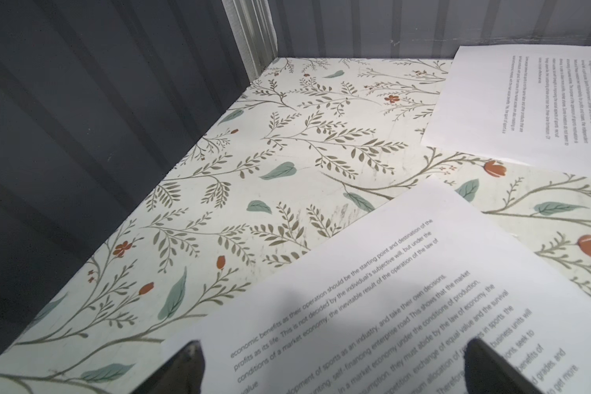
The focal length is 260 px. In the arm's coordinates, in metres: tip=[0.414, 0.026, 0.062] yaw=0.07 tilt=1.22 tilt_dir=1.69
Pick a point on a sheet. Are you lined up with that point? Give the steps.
Sheet: at (334, 353)
Going straight down, the gripper lands at: (343, 386)
Gap right in the image ≈ -0.005 m
Gap up in the image ≈ 0.013 m
Image right, in the arm's axes = (cos(yaw), sin(yaw)) = (cos(0.07), sin(0.07)) = (0.998, 0.070)
Image up, in the arm's axes = (-sin(yaw), cos(yaw)) = (-0.070, 0.998)
Move = gap right · image right + gap up · image up = -0.005 · (0.998, 0.070) + 0.013 · (-0.070, 0.998) = (-0.006, 0.013) m
New position = tip + move = (0.414, 0.026) + (-0.006, 0.013) = (0.408, 0.039) m
Length of the move = √((-0.006)² + 0.013²) = 0.014 m
Lined up (within 0.02 m)? 0.014 < 0.02, so yes
